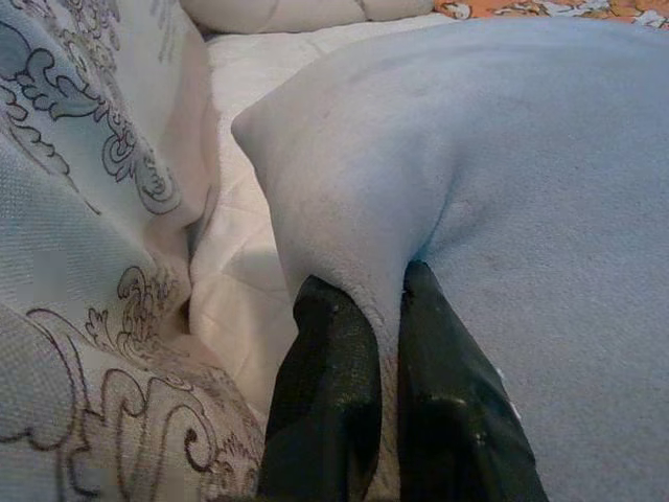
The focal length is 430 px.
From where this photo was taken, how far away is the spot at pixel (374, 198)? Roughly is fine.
~9 cm

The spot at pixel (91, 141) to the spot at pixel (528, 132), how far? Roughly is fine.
~24 cm

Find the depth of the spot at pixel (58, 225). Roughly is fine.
~20 cm

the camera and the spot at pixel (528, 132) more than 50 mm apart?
yes

